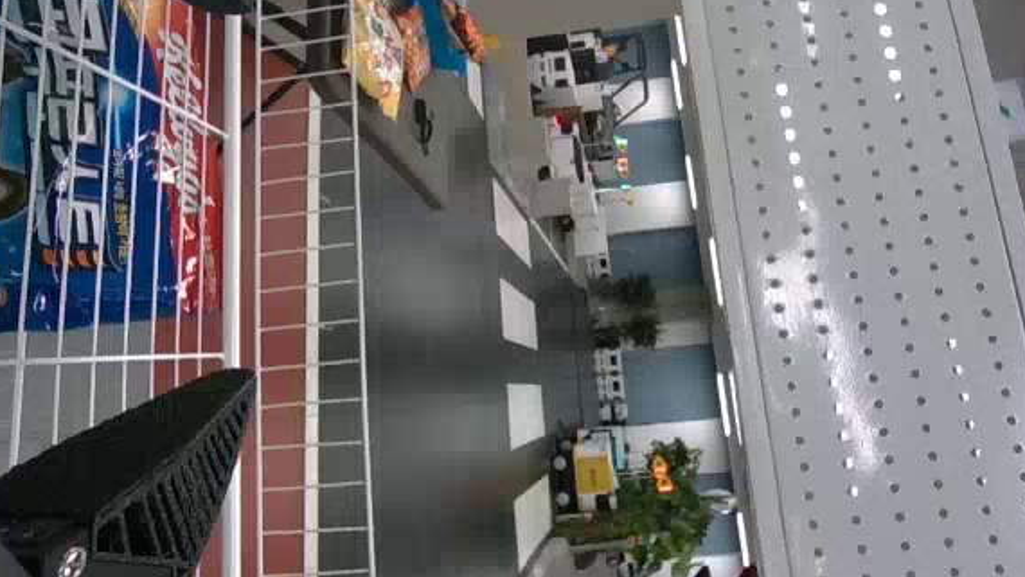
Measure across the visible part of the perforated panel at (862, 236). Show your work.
Actual size ≈ 19.3 cm
Endpoints: (717, 259), (1023, 212)
Size in the image = √((1023 − 717)² + (259 − 212)²) = 310 px
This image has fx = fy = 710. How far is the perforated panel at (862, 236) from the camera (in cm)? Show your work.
Depth = focal length × actual size ÷ size in the image = 710 × 19.3 ÷ 310 = 44.2 cm
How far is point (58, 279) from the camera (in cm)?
42.1
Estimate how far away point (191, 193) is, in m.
0.495
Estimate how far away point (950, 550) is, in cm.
39.9
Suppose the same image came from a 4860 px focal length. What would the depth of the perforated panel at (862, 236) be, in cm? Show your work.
Depth = focal length × actual size ÷ size in the image = 4860 × 19.3 ÷ 310 = 302.6 cm
